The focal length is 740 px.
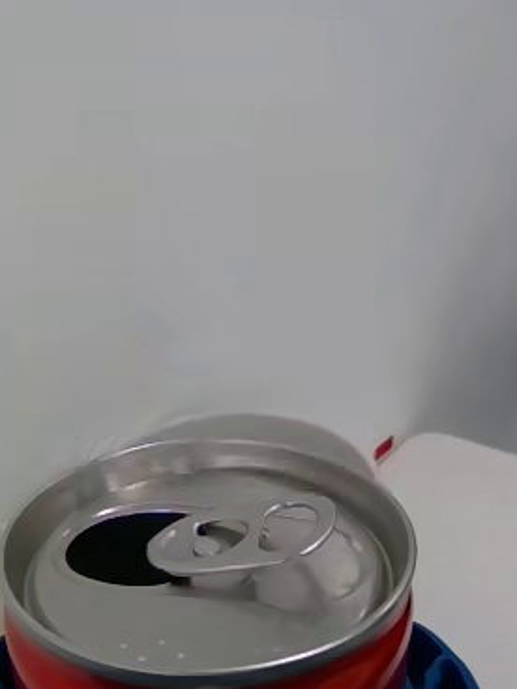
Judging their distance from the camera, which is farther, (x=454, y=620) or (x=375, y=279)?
(x=375, y=279)

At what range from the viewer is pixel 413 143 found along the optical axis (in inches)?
32.17

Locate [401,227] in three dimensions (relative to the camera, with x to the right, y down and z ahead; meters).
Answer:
(0.159, -0.130, 0.837)

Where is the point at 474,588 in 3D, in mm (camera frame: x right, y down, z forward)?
(208, 236, 706)

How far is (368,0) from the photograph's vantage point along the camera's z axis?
2.297 feet

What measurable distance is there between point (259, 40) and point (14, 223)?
10.50 inches

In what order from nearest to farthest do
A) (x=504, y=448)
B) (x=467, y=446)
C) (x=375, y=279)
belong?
(x=375, y=279), (x=467, y=446), (x=504, y=448)

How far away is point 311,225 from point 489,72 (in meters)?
0.395

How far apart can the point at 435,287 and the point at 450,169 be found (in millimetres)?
143

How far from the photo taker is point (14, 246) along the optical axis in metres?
0.452

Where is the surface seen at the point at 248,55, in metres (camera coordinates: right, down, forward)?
(-0.009, -0.226, 0.587)

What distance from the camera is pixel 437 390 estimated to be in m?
1.012

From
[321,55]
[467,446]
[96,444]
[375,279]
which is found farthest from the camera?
[467,446]

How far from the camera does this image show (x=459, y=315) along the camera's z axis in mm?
1020

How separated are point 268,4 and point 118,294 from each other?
10.47 inches

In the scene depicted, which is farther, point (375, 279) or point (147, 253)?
point (375, 279)

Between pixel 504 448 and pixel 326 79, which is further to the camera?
pixel 504 448

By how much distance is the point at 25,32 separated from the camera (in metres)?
0.432

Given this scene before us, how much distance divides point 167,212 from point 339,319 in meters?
0.279

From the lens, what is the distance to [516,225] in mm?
1106

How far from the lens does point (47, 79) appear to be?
1.478 feet

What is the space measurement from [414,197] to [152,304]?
1.344 ft

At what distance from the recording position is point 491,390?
46.26 inches
